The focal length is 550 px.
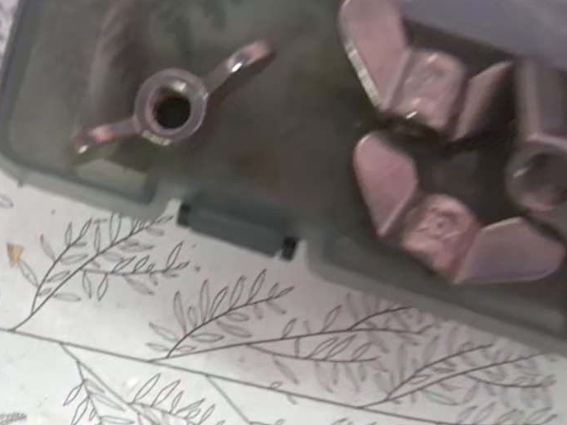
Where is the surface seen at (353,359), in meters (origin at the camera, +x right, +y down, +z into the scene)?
(0.019, 0.039, 0.160)

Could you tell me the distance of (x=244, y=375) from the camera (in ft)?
0.519

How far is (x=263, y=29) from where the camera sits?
0.511ft

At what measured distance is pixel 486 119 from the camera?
0.149 metres

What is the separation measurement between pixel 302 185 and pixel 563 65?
0.238ft

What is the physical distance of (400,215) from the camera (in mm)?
147

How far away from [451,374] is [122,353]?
9.4cm

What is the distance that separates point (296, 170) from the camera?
0.514ft

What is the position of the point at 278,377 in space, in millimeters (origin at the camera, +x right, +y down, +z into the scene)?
(-2, 45, 159)

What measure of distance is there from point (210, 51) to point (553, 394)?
13.2 centimetres

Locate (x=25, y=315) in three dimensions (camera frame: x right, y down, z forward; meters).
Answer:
(-0.075, 0.028, 0.153)

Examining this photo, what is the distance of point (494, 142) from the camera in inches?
5.94

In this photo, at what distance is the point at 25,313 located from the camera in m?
0.153

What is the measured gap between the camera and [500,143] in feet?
0.496

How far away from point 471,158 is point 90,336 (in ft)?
0.373

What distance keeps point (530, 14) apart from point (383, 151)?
43 mm

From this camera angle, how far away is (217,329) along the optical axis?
15.7cm
